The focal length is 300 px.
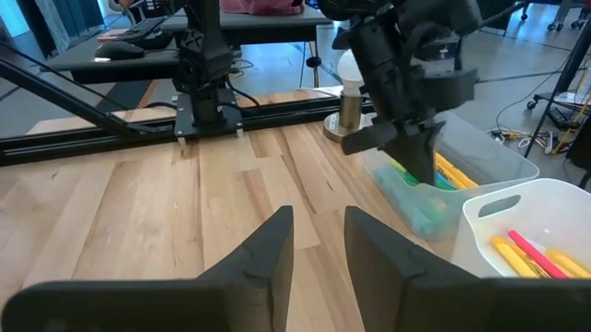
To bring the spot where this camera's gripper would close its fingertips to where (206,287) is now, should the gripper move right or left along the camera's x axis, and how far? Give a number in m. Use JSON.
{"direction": "left", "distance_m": 0.021}

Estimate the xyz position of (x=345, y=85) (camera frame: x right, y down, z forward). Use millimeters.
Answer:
(88, -139, 507)

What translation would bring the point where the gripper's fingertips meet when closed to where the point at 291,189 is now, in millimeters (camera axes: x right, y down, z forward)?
(-14, 13, 323)

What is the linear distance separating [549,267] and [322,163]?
300 mm

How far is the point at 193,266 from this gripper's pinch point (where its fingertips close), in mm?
263

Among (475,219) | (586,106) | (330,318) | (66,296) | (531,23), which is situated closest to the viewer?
(66,296)

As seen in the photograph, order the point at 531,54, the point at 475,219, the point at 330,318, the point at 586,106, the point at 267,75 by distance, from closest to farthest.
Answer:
the point at 330,318, the point at 475,219, the point at 586,106, the point at 267,75, the point at 531,54

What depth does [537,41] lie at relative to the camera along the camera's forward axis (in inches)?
171.74

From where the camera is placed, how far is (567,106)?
7.651ft

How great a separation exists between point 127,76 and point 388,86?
73.2 cm

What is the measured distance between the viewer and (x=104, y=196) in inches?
16.74

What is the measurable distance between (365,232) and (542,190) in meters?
0.338

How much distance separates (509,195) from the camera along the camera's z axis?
306 millimetres

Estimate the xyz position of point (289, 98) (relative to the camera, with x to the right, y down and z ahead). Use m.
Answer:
(-0.010, -0.161, 0.698)

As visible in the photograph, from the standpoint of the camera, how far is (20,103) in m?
2.864

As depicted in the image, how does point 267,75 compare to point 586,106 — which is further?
point 267,75

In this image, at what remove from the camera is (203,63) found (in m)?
0.479

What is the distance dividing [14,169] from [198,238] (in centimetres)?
37.3

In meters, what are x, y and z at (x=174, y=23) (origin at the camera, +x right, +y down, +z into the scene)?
(-0.357, -0.434, 0.897)

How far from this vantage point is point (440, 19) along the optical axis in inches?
11.29

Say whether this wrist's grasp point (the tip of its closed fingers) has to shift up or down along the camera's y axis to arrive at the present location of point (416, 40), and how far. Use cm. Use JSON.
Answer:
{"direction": "up", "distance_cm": 14.8}

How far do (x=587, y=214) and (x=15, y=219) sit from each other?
662mm

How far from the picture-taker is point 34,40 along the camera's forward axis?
3.934 m

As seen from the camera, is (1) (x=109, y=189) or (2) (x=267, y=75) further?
(2) (x=267, y=75)

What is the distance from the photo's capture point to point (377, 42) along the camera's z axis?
0.330m

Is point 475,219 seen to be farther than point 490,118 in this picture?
No

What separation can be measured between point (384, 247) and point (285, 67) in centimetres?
355.0
